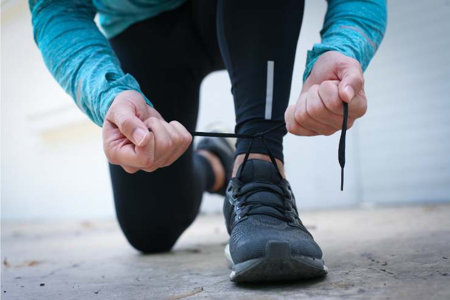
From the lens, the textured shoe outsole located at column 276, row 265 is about 698 millimetres away.
